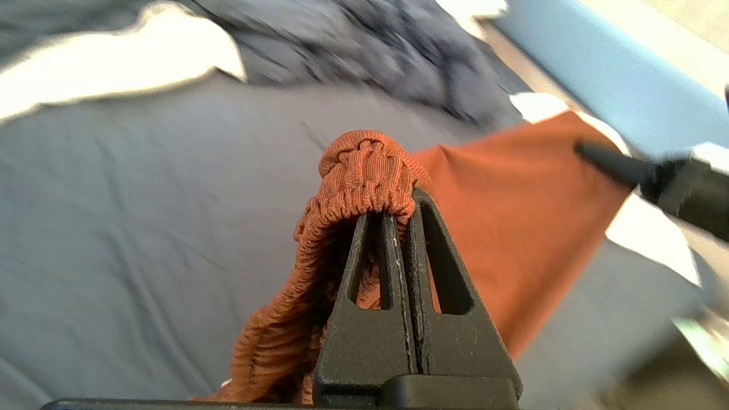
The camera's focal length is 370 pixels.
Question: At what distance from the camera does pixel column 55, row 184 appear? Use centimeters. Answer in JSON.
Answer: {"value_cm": 54.2}

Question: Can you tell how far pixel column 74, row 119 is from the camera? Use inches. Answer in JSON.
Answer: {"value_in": 24.4}

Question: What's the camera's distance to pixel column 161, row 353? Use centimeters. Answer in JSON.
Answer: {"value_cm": 45.0}

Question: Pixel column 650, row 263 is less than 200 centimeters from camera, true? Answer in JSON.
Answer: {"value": true}

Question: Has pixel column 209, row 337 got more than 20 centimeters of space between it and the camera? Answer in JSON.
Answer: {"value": true}

